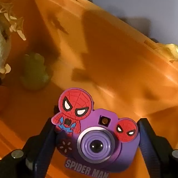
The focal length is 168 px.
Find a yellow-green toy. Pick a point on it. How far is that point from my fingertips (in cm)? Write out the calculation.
Where the fingertips would meet: pixel (101, 126), depth ≈ 12.9 cm
Yellow-green toy: pixel (34, 73), depth ≈ 26.7 cm
Forward = object depth - fingertip depth = 26.7 - 12.9 = 13.8 cm
Right of the fingertips ≈ -11.2 cm
Down from the fingertips ≈ -4.9 cm
Straight-line distance = sqrt(forward^2 + right^2 + down^2) = sqrt(13.8^2 + (-11.2)^2 + (-4.9)^2) = 18.4 cm
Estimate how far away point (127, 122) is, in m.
0.10
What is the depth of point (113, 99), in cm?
28.8
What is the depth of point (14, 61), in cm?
27.6
